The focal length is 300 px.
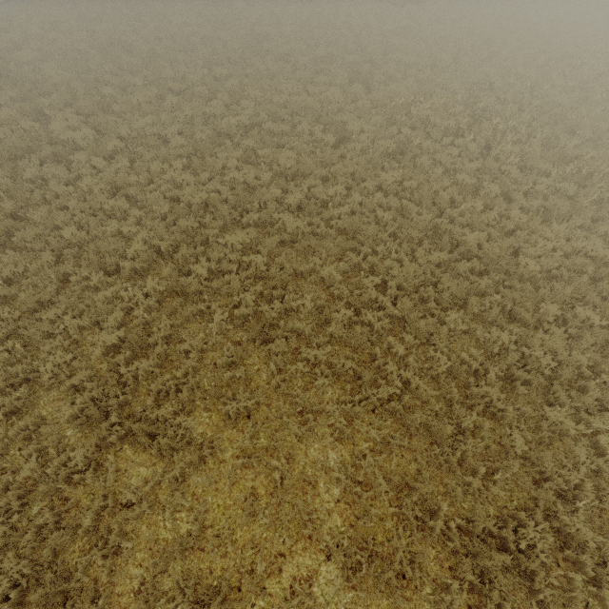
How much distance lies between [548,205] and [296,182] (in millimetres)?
8128

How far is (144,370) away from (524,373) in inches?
324

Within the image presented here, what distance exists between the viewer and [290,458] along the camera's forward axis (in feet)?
18.4

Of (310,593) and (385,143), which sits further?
(385,143)

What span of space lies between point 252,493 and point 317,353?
2717 millimetres

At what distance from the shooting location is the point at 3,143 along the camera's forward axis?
10789mm

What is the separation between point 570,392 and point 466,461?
2.92 metres

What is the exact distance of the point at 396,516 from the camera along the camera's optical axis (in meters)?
5.14

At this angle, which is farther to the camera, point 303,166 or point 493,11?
point 493,11

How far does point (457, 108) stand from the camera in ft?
44.8

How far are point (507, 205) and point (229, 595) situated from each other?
12.6 metres

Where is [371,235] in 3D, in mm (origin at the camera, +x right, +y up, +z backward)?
(1929, 1984, -8758)

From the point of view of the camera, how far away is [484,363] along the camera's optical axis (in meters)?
6.71

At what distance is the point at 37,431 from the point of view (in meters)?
5.39

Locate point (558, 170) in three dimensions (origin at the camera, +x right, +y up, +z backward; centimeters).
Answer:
(887, 468, -1065)

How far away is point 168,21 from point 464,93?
20280mm

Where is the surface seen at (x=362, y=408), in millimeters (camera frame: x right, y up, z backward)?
(1065, -1927, -5633)

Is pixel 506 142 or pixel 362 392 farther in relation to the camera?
pixel 506 142

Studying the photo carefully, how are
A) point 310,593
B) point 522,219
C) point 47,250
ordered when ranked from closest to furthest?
point 310,593 → point 47,250 → point 522,219

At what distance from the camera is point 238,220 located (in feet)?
30.9

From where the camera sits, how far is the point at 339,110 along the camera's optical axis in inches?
555

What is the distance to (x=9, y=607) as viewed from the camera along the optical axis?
13.6ft

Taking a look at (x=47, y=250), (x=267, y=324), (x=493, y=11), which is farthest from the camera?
(x=493, y=11)
